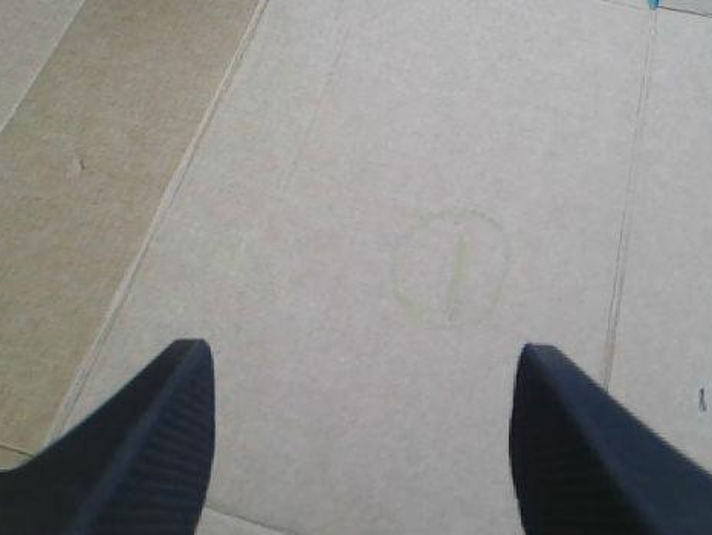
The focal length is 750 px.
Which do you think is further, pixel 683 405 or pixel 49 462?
pixel 683 405

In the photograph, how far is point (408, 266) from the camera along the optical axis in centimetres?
30.6

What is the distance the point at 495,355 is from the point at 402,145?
102 millimetres

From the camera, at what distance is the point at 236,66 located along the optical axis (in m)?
0.355

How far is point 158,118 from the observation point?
1.123ft

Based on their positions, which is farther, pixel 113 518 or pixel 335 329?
pixel 335 329

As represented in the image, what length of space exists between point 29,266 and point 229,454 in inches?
4.55

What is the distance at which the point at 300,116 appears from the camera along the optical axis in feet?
1.118

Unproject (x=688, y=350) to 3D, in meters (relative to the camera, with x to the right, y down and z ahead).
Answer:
(0.125, 0.031, 0.290)

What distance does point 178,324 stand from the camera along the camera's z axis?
29.8 cm

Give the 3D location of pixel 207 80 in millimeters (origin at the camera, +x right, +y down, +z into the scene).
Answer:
(-71, -89, 352)

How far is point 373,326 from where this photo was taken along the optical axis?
29.6 cm

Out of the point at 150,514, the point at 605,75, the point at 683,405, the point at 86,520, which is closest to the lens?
the point at 86,520

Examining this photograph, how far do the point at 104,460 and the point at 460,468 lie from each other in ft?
0.670

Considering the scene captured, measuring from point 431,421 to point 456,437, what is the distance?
10 millimetres

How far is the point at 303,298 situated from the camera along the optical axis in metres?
0.301

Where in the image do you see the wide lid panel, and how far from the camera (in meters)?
(448, 95), 0.344 meters

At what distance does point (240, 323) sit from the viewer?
0.976ft
